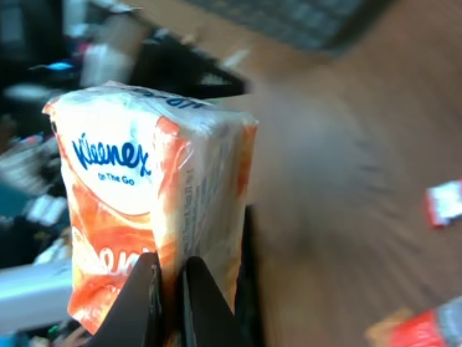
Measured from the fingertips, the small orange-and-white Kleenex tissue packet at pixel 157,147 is 3.2 centimetres away.
